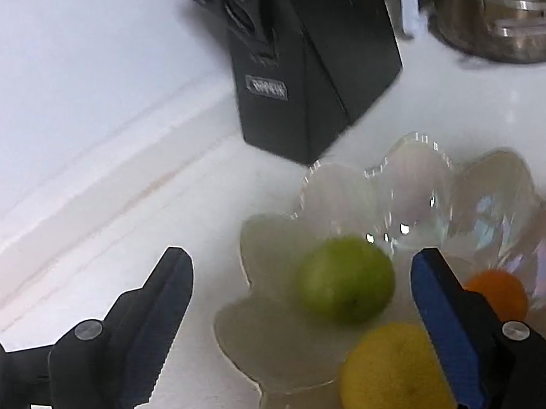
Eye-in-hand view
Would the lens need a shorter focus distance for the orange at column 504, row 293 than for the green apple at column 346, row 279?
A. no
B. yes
B. yes
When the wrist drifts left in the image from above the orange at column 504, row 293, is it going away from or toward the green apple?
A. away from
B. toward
B. toward
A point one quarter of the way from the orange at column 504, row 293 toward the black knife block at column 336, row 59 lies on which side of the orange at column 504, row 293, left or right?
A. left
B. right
A. left
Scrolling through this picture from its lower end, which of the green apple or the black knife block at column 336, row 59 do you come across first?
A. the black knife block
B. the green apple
B. the green apple
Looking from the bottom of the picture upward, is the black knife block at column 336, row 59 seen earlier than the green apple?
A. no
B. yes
A. no
